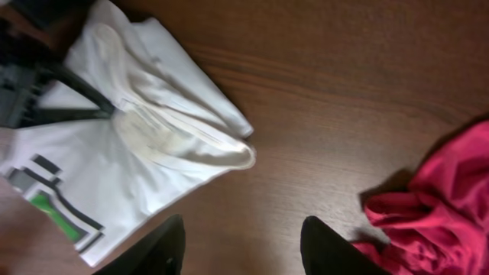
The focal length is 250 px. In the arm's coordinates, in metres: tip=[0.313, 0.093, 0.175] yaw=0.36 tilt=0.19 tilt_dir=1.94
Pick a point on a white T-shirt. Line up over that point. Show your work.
White T-shirt: at (153, 168)
Where the gripper would land: (243, 130)
Error right in the picture: about -0.100 m
Error up in the picture: about -0.042 m
Picture right, in the arm's axes = (cos(yaw), sin(yaw)) = (cos(0.36), sin(0.36)) = (0.936, 0.352)
Picture up, in the arm's axes = (-sin(yaw), cos(yaw)) = (-0.352, 0.936)
Move = error right * picture right + error up * picture up = -0.100 * (0.936, 0.352) + (-0.042) * (-0.352, 0.936) = (-0.079, -0.075) m
Target = tip + move = (0.313, 0.093) + (-0.079, -0.075) = (0.234, 0.018) m
Length of the move = sqrt((-0.079)^2 + (-0.075)^2) = 0.109 m
Lined up before moving (within 0.02 m)? 0.109 >= 0.02, so no
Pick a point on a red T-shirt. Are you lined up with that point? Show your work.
Red T-shirt: at (435, 202)
Where the gripper would land: (243, 130)
Error right in the picture: about 0.204 m
Error up in the picture: about -0.070 m
Picture right, in the arm's axes = (cos(yaw), sin(yaw)) = (cos(0.36), sin(0.36)) = (0.936, 0.352)
Picture up, in the arm's axes = (-sin(yaw), cos(yaw)) = (-0.352, 0.936)
Move = error right * picture right + error up * picture up = 0.204 * (0.936, 0.352) + (-0.070) * (-0.352, 0.936) = (0.216, 0.006) m
Target = tip + move = (0.313, 0.093) + (0.216, 0.006) = (0.529, 0.099) m
Length of the move = sqrt(0.216^2 + 0.006^2) = 0.216 m
Lined up (within 0.02 m)? 0.216 >= 0.02, so no
